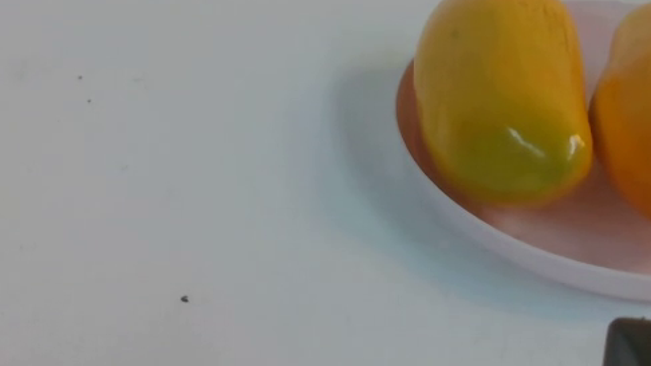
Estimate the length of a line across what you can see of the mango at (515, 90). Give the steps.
Real span: about 6.1 cm
Edges: (417, 102), (582, 83)
Span in pixels = sqrt((582 - 417)^2 + (102 - 83)^2) = 166 px
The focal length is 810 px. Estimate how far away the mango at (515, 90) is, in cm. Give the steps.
Depth = focal length * real span / span in pixels = 810 * 6.1 / 166 = 29.8 cm
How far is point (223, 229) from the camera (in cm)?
31.1
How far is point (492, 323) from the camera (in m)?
0.272
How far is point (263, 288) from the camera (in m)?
0.288
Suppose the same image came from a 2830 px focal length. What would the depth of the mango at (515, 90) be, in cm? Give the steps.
Depth = focal length * real span / span in pixels = 2830 * 6.1 / 166 = 104.0 cm
